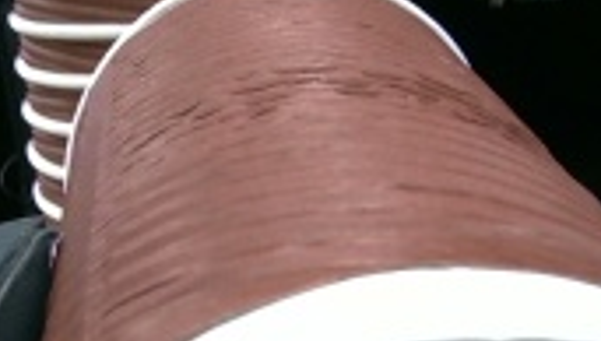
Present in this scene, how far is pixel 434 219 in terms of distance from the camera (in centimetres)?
6.2

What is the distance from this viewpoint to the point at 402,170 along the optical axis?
0.07 meters

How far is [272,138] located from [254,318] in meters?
0.03

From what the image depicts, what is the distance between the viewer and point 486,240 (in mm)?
61

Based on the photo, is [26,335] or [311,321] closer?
[311,321]

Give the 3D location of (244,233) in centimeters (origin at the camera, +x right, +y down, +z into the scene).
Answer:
(-0.5, 0.5, 6.4)

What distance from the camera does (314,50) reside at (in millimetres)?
94

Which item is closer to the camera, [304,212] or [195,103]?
[304,212]

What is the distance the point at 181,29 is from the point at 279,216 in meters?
0.06

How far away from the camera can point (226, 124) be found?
0.265 ft

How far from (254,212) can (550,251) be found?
2.4 cm

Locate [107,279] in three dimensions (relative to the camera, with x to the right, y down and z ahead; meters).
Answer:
(-0.018, 0.010, 0.068)

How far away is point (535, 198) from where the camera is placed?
0.228 ft

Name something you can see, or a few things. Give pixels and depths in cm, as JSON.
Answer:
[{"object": "cup", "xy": [363, 223], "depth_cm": 6.2}]

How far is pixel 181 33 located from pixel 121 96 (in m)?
0.02

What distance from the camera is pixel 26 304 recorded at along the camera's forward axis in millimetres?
85

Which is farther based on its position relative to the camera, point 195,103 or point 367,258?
point 195,103

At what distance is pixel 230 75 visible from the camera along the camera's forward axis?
3.58 inches
